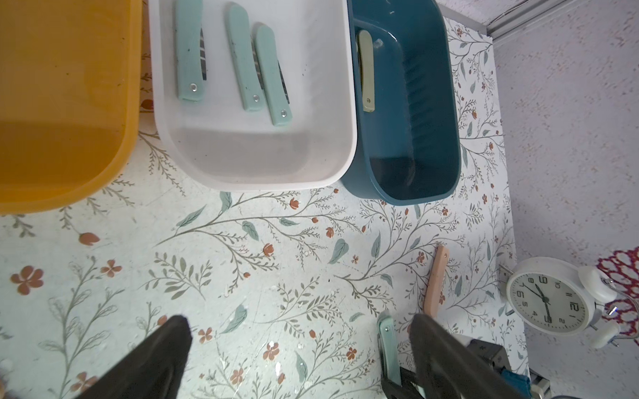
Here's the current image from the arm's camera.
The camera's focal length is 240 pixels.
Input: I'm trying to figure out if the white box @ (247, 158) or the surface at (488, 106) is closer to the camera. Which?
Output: the white box @ (247, 158)
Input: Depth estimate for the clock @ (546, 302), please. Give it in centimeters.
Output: about 44.7 cm
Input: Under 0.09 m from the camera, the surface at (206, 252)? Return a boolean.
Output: false
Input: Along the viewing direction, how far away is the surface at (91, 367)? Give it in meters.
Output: about 0.168 m
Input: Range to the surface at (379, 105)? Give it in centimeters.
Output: about 32.7 cm
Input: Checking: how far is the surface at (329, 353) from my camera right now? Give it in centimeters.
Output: about 26.8 cm
